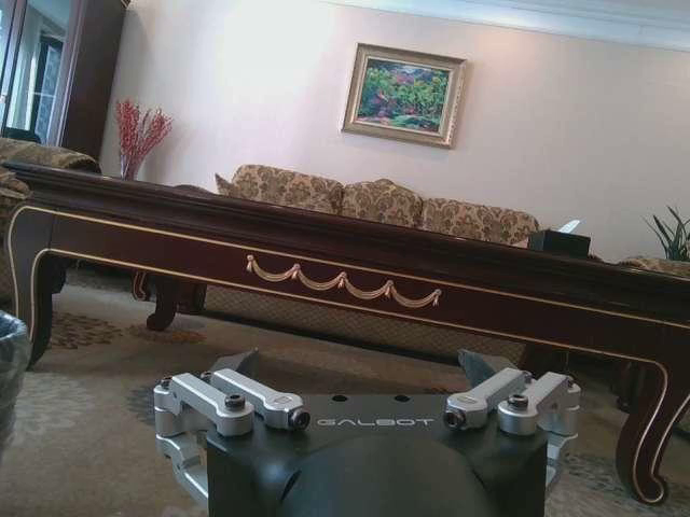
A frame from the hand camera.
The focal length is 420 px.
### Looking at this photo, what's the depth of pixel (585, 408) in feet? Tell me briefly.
Roughly 5.5 feet from the viewpoint.

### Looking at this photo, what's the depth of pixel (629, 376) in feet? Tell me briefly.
Roughly 5.8 feet from the viewpoint.

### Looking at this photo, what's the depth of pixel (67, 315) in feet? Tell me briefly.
Roughly 5.5 feet from the viewpoint.

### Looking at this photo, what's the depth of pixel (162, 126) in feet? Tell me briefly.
Roughly 10.2 feet from the viewpoint.

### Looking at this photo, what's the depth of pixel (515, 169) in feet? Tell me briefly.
Roughly 9.8 feet from the viewpoint.

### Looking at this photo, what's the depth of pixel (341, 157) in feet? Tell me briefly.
Roughly 10.1 feet from the viewpoint.

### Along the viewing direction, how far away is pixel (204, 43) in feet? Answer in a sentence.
Pixel (204, 43) sits about 10.4 feet away.

